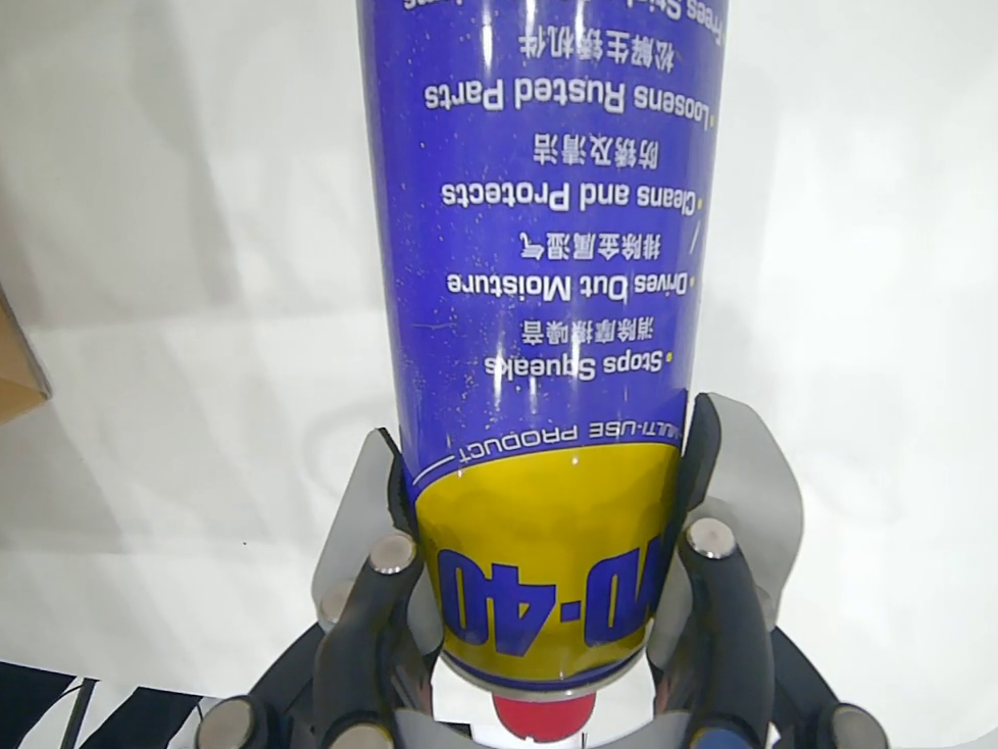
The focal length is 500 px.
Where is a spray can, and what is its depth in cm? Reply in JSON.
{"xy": [546, 170], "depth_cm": 6.8}
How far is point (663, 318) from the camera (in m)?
0.083
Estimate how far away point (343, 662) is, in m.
0.069
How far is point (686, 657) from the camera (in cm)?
7.6
